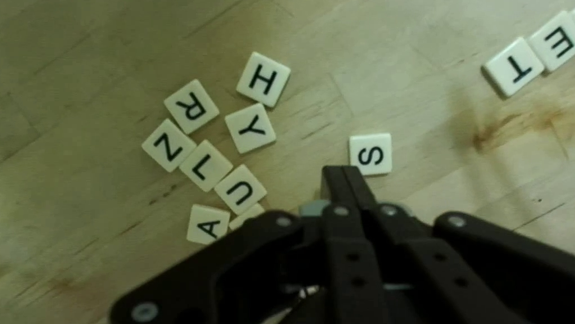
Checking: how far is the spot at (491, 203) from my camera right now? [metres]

Around 0.20 m

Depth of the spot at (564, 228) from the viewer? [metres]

Around 0.21 m

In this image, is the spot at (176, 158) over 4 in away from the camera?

Yes

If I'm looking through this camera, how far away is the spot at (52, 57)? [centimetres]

Around 18 cm

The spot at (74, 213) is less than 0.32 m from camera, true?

Yes

